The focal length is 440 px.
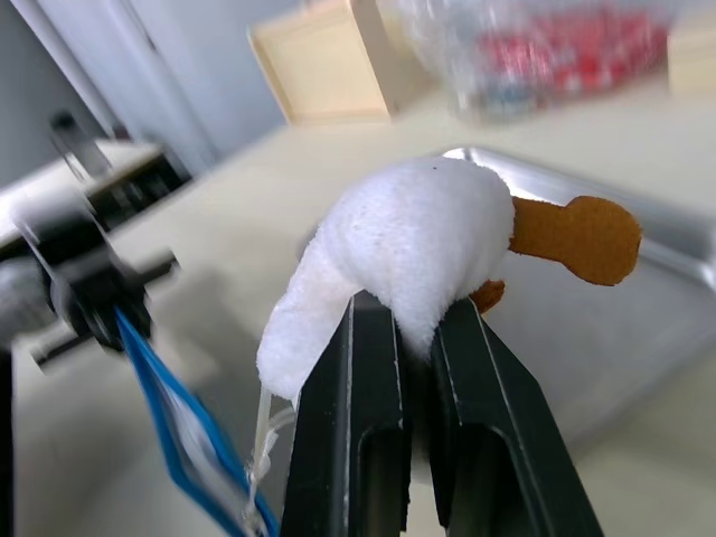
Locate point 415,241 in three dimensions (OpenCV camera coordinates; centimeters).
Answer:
(1.0, -0.4, 7.6)

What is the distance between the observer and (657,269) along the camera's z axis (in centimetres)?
26.8

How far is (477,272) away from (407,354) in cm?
2.0

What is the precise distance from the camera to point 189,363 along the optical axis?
0.380 metres

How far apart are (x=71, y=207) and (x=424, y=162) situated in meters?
0.337

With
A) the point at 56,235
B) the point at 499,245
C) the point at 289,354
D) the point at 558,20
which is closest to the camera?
the point at 499,245

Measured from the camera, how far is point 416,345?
70mm

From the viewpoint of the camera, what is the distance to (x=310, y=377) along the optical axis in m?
0.065

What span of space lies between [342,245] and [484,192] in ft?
0.099

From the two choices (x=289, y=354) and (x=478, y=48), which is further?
(x=478, y=48)

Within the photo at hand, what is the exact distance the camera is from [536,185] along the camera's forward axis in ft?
1.200

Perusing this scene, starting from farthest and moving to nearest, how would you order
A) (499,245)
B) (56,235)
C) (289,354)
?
(56,235) > (289,354) > (499,245)

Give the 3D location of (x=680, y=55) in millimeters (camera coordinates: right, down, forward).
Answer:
(289, -190, 394)

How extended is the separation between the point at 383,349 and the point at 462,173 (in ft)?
0.139

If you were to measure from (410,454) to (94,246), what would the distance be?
14.07 inches

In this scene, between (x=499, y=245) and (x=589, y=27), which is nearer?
(x=499, y=245)

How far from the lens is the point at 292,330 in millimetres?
106

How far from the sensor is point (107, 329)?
0.324 meters

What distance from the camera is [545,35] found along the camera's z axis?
453mm

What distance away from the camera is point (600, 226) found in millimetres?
95

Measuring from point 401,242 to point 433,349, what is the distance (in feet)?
0.065

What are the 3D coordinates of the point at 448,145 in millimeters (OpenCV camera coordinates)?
(107, -145, 531)

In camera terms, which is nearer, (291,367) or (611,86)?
(291,367)
